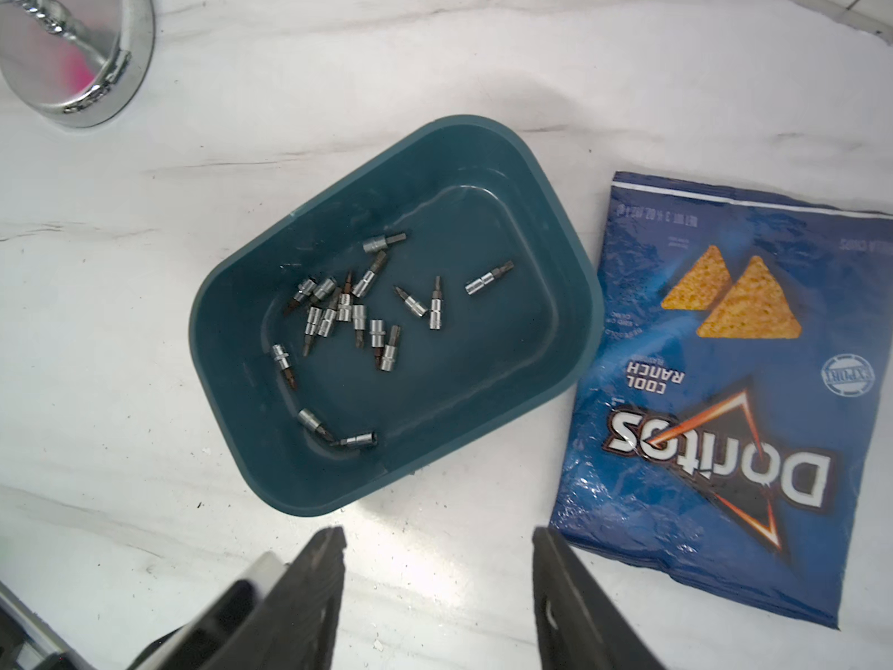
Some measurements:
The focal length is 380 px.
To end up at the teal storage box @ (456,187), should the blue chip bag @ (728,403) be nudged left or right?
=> Left.
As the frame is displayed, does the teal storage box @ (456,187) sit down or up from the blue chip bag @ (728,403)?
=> Up.
